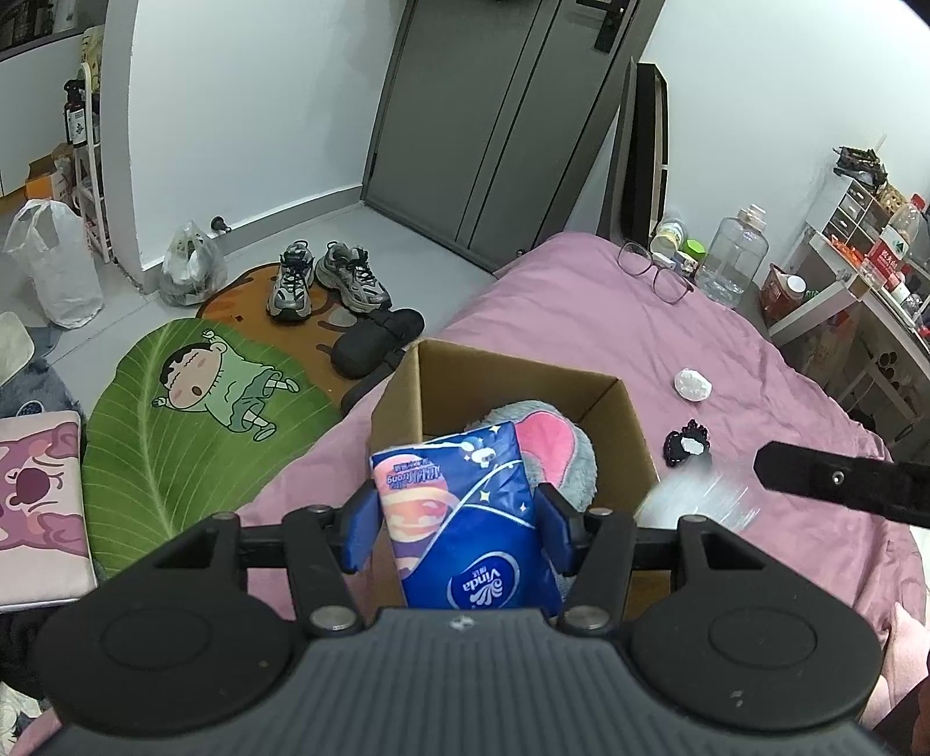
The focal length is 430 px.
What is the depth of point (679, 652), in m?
0.047
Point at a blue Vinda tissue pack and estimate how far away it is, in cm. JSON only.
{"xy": [465, 523], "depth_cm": 12.7}
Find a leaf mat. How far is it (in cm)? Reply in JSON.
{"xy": [191, 419], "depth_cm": 75.8}
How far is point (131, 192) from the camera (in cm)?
74.3
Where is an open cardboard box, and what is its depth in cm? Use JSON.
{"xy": [511, 371], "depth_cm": 28.0}
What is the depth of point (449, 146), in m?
1.292
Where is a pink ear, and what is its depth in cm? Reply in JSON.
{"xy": [552, 448], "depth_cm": 25.7}
